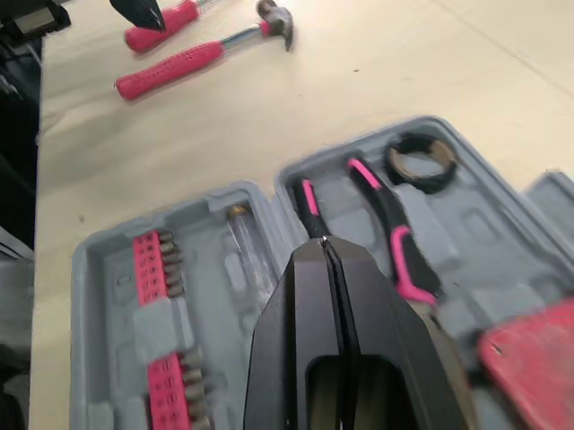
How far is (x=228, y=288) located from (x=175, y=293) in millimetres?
29

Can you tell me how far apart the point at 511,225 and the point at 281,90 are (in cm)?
20.9

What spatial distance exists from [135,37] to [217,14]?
10.3 cm

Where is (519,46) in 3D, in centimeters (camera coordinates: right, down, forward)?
(19.9, -14.7, 30.5)

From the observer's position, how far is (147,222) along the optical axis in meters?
0.217

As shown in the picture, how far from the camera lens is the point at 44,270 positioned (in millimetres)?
233

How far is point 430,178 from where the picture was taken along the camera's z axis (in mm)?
212

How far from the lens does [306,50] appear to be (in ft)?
1.122

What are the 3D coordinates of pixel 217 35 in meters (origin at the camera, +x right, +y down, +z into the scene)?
(-0.079, -0.196, 0.381)

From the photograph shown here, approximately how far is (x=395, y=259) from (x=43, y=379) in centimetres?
20.3

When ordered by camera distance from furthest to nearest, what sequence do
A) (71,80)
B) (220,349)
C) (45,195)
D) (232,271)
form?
(71,80)
(45,195)
(232,271)
(220,349)

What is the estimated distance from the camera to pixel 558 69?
0.924 ft

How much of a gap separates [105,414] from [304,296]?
151mm

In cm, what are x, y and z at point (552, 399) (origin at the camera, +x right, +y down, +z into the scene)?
(10.3, 7.2, 13.8)

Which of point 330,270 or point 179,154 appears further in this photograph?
point 179,154

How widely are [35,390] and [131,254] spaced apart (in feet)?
0.283

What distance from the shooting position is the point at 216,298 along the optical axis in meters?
0.194

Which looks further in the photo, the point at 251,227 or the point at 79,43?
the point at 79,43

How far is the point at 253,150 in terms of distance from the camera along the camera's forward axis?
0.887 ft

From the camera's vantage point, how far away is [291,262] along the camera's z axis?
0.260 ft

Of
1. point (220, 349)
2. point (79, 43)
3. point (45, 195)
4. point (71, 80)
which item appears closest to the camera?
point (220, 349)

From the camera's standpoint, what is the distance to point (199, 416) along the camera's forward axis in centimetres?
16.0

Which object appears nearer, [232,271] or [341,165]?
[232,271]
